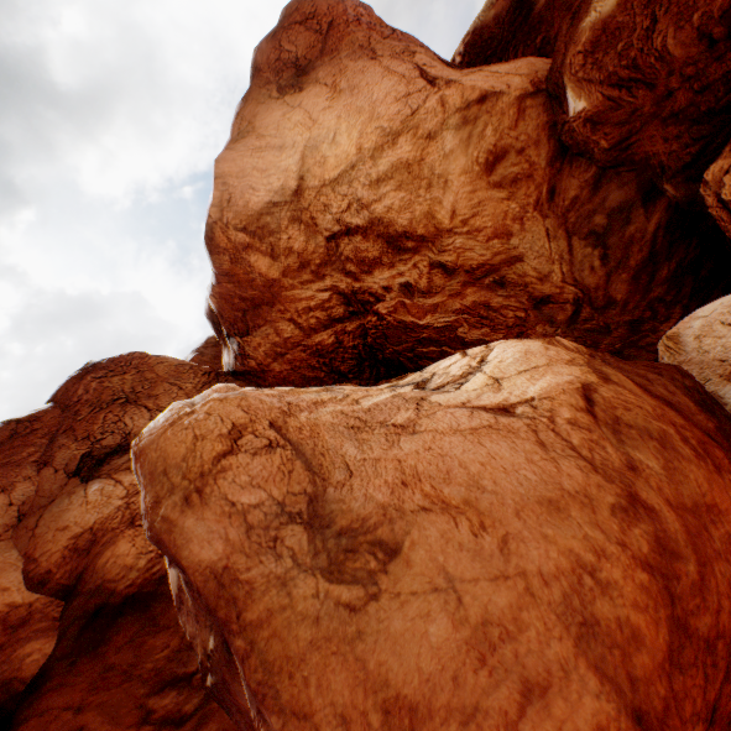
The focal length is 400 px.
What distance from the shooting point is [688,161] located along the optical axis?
13638 millimetres

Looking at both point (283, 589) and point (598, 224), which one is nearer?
point (283, 589)

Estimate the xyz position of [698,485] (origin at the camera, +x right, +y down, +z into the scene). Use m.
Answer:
(4.23, 1.52, 4.97)

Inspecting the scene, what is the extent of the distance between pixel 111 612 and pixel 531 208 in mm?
19704

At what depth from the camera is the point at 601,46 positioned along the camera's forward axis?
12549 mm

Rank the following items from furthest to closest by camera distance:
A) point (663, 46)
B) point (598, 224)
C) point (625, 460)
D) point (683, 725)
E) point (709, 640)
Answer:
point (598, 224), point (663, 46), point (625, 460), point (709, 640), point (683, 725)

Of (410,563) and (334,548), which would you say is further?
(334,548)

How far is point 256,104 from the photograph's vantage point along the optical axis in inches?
695

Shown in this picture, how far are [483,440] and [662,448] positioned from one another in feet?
7.90

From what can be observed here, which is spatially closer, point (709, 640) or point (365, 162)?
point (709, 640)

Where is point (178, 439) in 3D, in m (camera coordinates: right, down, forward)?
(-2.61, 1.03, 5.63)

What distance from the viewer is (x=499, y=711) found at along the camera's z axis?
3207mm

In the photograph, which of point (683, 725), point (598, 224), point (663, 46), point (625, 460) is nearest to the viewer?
point (683, 725)

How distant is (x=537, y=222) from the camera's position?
15.1 meters

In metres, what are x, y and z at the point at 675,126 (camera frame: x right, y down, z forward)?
(10.57, -8.13, 13.10)

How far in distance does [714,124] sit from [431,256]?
10.2 metres

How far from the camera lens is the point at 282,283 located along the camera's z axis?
1835 cm

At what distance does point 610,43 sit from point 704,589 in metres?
15.9

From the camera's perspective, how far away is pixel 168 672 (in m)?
11.3

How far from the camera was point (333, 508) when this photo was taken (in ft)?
16.0

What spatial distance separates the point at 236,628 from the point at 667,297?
18.4 meters

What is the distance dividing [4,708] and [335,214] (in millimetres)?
18265

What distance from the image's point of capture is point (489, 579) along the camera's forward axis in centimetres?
382
